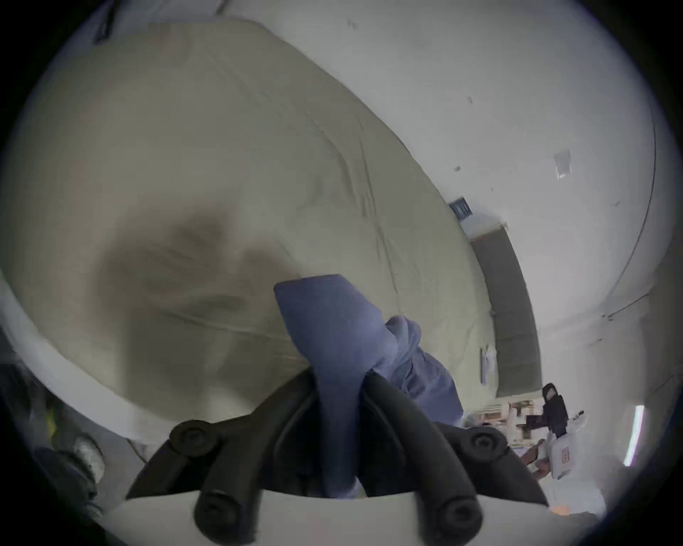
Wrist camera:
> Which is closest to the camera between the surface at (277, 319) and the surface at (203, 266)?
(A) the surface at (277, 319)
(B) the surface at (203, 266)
(B) the surface at (203, 266)
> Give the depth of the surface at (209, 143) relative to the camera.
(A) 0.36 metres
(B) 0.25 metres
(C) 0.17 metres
(C) 0.17 metres
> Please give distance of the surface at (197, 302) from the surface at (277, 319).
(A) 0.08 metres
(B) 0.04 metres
(A) 0.08 metres
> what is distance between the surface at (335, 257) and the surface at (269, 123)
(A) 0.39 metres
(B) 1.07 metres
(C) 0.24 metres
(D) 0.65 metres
(C) 0.24 metres
